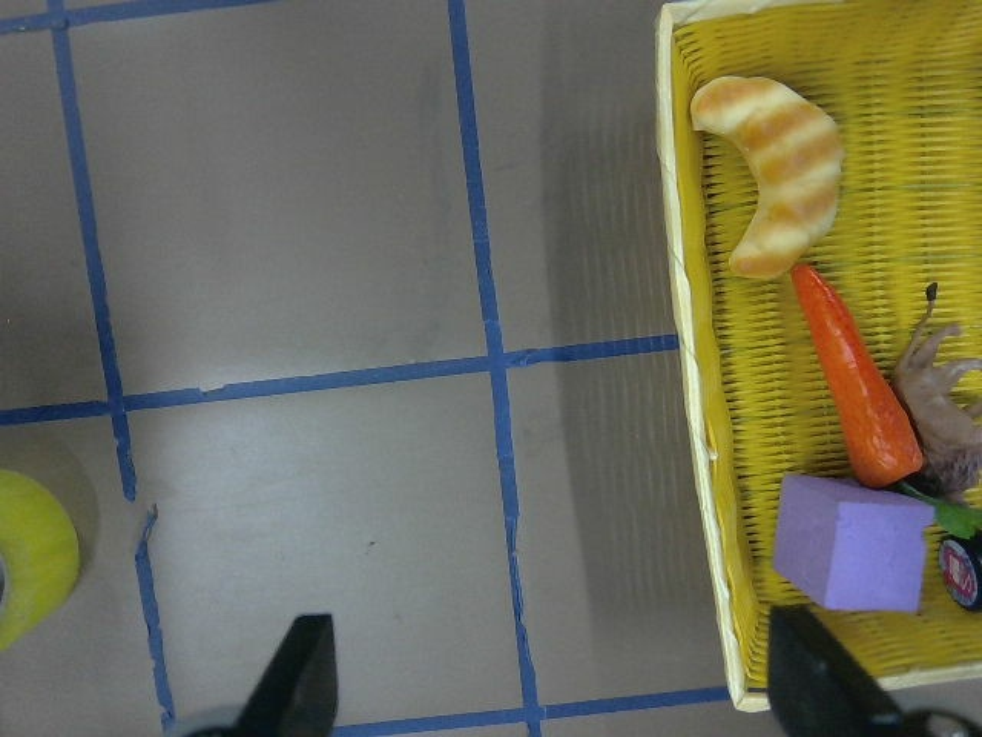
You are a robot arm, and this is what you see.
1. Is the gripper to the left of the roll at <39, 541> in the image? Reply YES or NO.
NO
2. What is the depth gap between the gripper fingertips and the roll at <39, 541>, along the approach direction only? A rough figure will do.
~26 centimeters
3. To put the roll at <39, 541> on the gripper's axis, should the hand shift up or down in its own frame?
down
